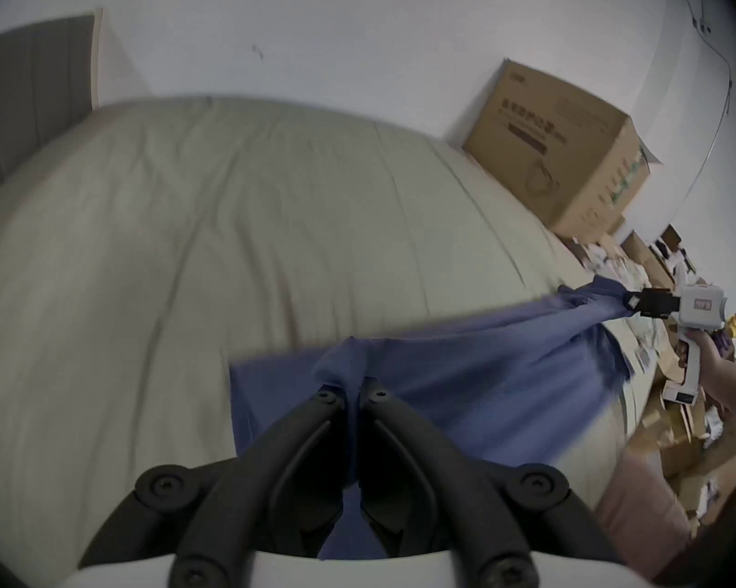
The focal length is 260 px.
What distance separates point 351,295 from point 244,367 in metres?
0.12

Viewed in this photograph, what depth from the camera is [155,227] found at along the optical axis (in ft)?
0.69

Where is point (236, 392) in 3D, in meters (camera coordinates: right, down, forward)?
(-0.090, 0.071, 0.160)

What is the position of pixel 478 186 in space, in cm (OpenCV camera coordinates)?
(32.3, -30.4, 67.0)

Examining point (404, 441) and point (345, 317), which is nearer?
point (404, 441)

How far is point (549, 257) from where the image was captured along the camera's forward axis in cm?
54.9

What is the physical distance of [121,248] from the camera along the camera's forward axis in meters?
0.18

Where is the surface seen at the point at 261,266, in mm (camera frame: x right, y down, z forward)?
(-102, -25, 234)

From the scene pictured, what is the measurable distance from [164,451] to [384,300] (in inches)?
9.01

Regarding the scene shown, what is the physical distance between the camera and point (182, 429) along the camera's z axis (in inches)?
4.99

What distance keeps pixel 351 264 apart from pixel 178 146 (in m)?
0.39

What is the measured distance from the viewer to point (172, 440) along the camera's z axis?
4.71 inches

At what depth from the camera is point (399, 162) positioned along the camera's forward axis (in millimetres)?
556

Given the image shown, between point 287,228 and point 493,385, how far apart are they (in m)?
0.27

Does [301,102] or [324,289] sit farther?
[301,102]

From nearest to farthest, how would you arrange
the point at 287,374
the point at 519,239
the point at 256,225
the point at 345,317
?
1. the point at 287,374
2. the point at 345,317
3. the point at 256,225
4. the point at 519,239

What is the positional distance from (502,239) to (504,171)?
0.58m

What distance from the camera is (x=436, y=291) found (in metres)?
0.30

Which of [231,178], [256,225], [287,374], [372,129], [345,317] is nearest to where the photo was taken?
[287,374]

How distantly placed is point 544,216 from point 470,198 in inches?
15.07

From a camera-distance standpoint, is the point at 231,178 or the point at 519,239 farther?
the point at 519,239

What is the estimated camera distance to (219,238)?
0.771ft

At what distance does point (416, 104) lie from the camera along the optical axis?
829mm
